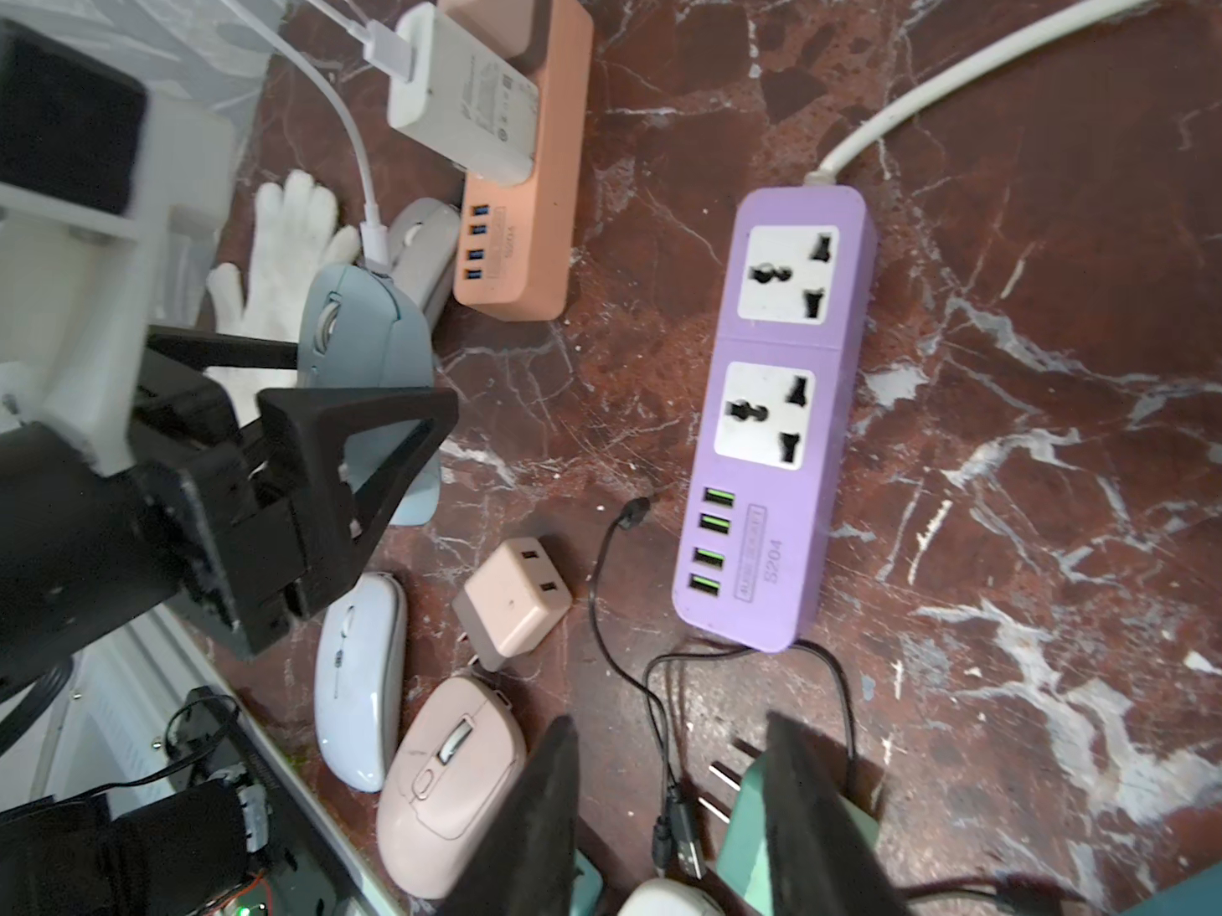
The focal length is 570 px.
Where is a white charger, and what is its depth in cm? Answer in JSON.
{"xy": [464, 108], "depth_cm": 23.8}
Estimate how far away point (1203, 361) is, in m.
0.177
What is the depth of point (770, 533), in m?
0.205
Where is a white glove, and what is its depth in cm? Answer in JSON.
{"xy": [296, 248], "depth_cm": 40.9}
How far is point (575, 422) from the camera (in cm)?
28.7
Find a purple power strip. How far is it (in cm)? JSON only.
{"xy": [799, 272], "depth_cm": 20.9}
